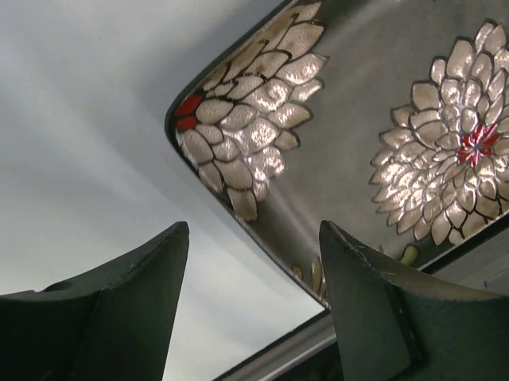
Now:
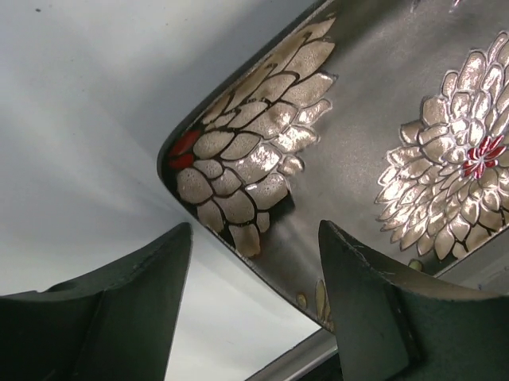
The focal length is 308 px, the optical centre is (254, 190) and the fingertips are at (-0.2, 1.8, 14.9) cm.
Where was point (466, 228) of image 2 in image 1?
[463, 215]
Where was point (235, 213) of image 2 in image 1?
[233, 179]
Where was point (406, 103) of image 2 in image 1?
[396, 87]
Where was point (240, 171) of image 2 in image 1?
[238, 140]
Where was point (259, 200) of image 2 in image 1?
[257, 170]
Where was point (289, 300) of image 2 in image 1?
[285, 270]
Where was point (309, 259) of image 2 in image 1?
[306, 232]
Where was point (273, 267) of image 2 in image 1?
[269, 235]
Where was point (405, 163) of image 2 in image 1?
[398, 146]
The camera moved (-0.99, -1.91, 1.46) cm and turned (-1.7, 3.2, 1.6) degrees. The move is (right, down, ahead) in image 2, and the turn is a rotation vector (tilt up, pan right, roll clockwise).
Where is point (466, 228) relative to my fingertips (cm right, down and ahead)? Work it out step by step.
In image 1: (463, 215)
Lens distortion: small
With the camera's turn undone = (463, 215) rotated by (1.7, -3.2, -1.6) degrees = (439, 200)
Shift in y = 200 - 228 = -28 px
Pixels from centre = 200 - 190 = 10 px
Depth = (focal length · move down - pixels from centre · move ahead) / shift = (308 · (-1.91) - 10 · 1.46) / (-28) = (-588.28 - 14.6) / (-28) = -602.88 / (-28) = 21.5 cm
Right of the camera ≈ 15.1 cm
Down from the camera ≈ 2.7 cm
Offset = (right, down, depth) - fingertips = (15.1, 2.7, 21.5) - (-0.2, 1.8, 14.9) = (15.3, 0.9, 6.6) cm
Is that point where the fingertips would close? no
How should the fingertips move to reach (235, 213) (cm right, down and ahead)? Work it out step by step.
In image 1: (233, 179)
Lens distortion: small
With the camera's turn undone = (233, 179) rotated by (1.7, -3.2, -1.6) degrees = (215, 171)
Shift in y = 171 - 213 = -42 px
Pixels from centre = 171 - 190 = -19 px
Depth = (focal length · move down - pixels from centre · move ahead) / shift = (308 · (-1.91) - (-19) · 1.46) / (-42) = (-588.28 - (-27.74)) / (-42) = -560.54 / (-42) = 13.3 cm
Right of the camera = (x - centre x) · depth / focal length = (235 - 254) · 13.3 / 308 = -0.8 cm
Down from the camera = (y - centre y) · depth / focal length = (213 - 190) · 13.3 / 308 = 1.0 cm
Offset = (right, down, depth) - fingertips = (-0.8, 1.0, 13.3) - (-0.2, 1.8, 14.9) = (-0.6, -0.8, -1.6) cm
Is that point where the fingertips would close? maybe
